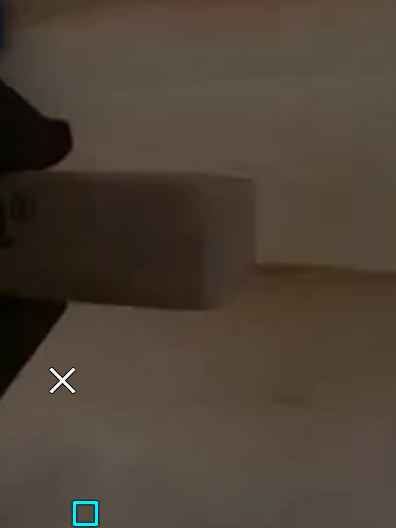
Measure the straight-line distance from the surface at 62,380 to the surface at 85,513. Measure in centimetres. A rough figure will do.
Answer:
3
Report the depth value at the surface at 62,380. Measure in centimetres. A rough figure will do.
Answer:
21
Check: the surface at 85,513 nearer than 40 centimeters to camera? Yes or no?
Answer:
yes
